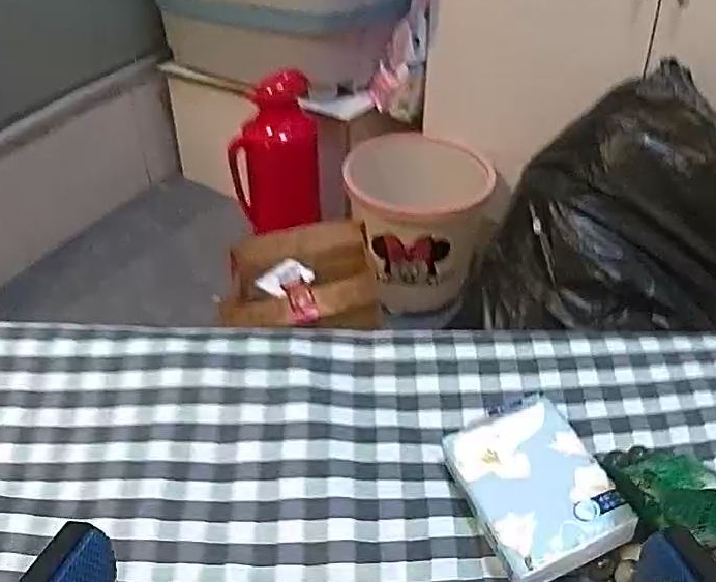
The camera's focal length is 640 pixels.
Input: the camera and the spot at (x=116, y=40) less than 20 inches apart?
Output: No.
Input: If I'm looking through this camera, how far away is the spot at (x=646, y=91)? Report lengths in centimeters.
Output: 71.4 centimeters.
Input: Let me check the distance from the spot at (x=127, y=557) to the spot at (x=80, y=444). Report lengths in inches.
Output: 2.5 inches.
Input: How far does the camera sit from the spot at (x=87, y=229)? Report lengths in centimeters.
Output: 127.4 centimeters.
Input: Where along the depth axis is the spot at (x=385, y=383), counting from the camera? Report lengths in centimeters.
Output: 29.6 centimeters.
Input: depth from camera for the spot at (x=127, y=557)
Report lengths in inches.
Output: 9.0 inches.
